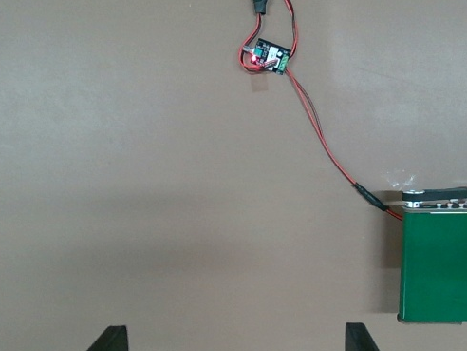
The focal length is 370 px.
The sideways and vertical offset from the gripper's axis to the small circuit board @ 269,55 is 1.9 centimetres to the right and 22.1 centimetres up.
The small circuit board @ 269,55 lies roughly 42.6 centimetres from the fingertips.
